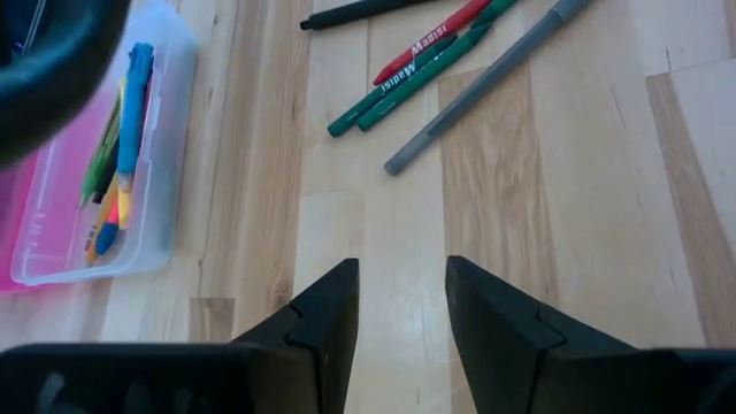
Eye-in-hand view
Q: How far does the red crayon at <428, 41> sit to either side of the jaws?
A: 22 millimeters right
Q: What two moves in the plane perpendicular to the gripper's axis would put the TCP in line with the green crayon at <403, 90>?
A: 8 millimeters right, 48 millimeters up
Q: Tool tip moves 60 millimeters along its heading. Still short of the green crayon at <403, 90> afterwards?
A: yes
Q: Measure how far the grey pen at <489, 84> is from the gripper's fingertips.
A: 123 millimeters
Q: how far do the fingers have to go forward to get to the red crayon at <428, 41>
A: 128 millimeters
